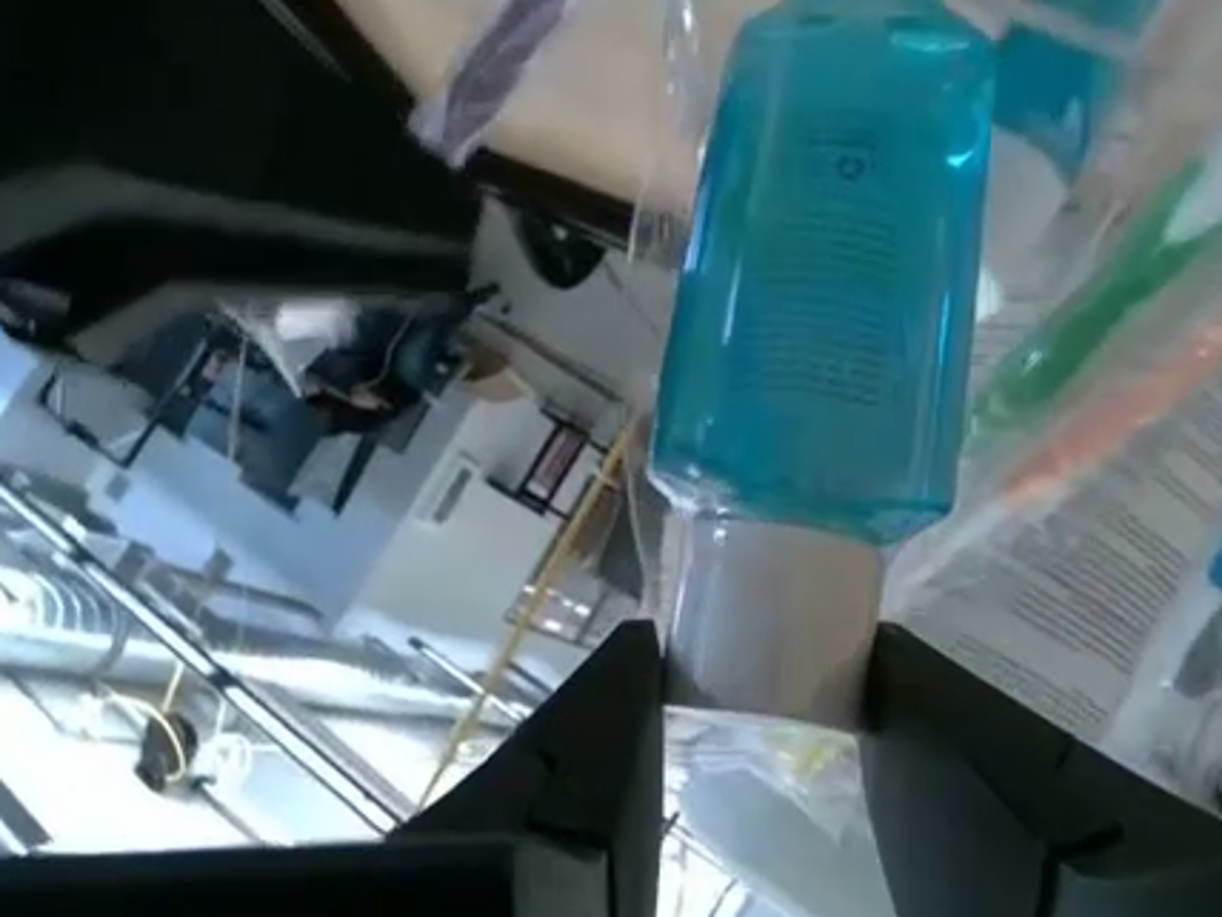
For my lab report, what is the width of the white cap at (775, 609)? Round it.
approximately 0.02 m

